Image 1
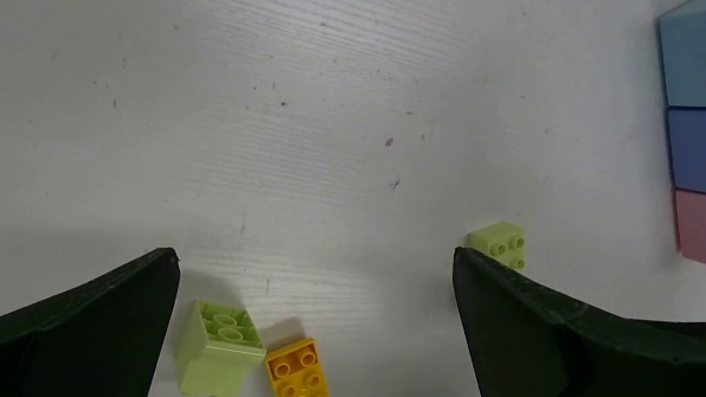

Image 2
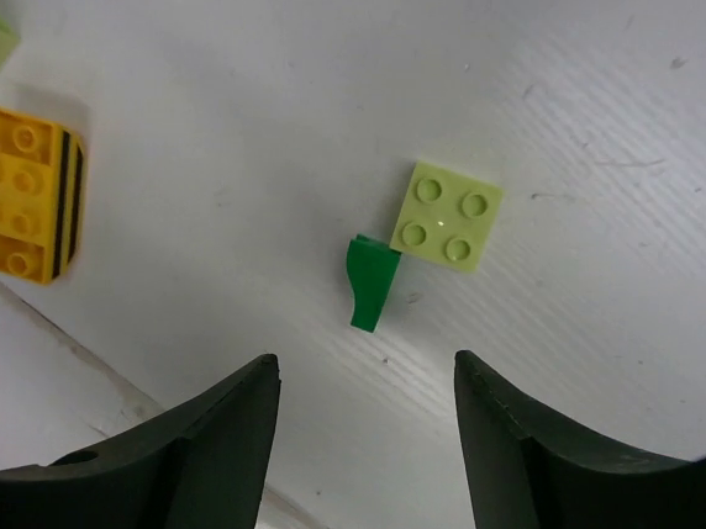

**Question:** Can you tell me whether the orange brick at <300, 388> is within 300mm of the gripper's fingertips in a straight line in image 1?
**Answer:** Yes

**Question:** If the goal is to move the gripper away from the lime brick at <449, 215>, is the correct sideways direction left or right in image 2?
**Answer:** Left

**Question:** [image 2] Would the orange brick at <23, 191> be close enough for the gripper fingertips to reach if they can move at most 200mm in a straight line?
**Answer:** Yes

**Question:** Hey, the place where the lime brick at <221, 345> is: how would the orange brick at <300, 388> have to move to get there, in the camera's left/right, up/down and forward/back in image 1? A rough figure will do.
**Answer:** Left 35mm, up 41mm, back 53mm

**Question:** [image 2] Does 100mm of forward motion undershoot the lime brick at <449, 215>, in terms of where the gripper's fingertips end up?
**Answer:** No

